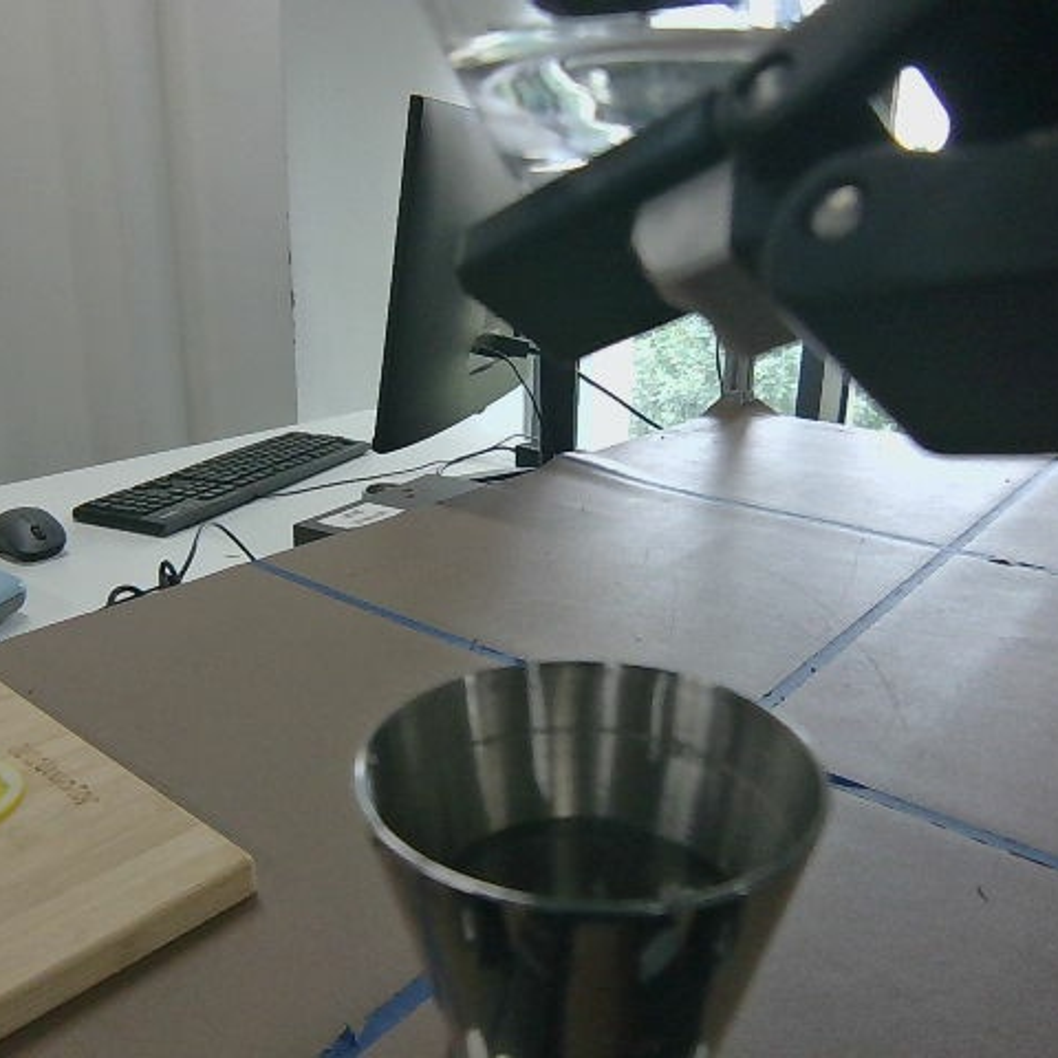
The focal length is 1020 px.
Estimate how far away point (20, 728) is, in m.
0.509
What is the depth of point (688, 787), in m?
0.155
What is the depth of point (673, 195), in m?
0.102
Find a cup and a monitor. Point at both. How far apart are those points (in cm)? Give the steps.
Cup: pixel (591, 827), depth ≈ 15.9 cm
Monitor: pixel (435, 384), depth ≈ 103.4 cm
Difference in the image plane ≈ 20.9 cm
Depth difference = 103.4 - 15.9 = 87.5 cm
Total distance = √(difference in the image plane² + depth difference²) = √(20.9² + 87.5²) = 90.0 cm
